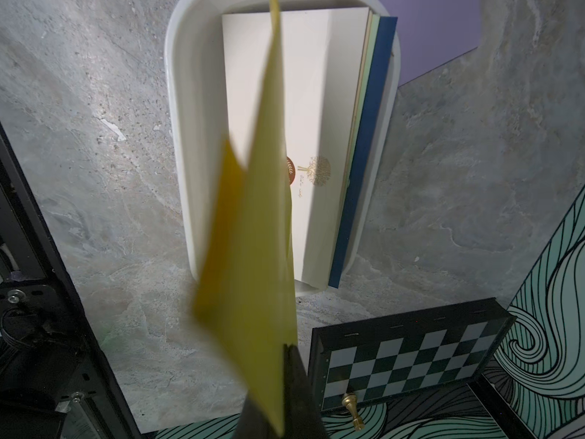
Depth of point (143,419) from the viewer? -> Depth: 0.451 metres.
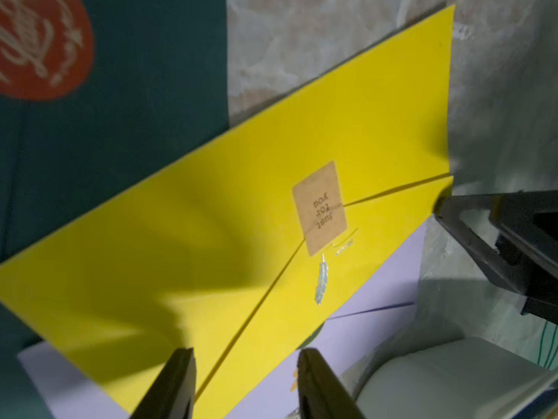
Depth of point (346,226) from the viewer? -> Depth: 0.144 metres.
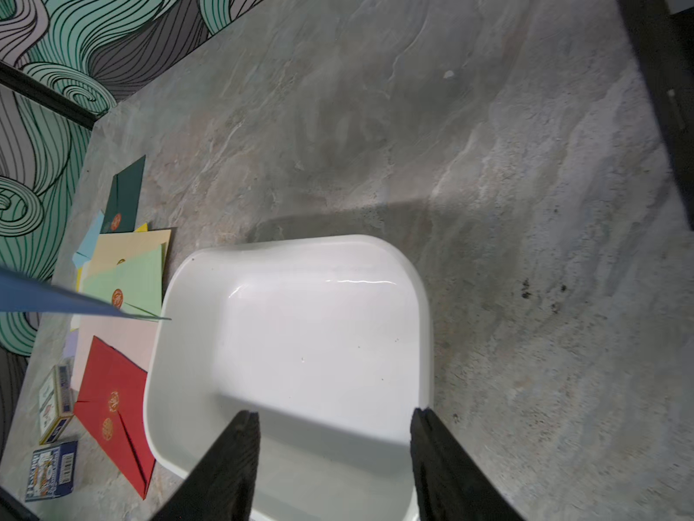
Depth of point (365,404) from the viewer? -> Depth: 0.219 metres.
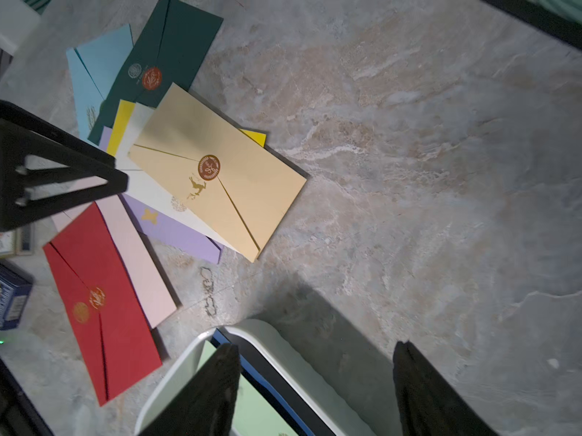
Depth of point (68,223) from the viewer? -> Depth: 0.370 metres.
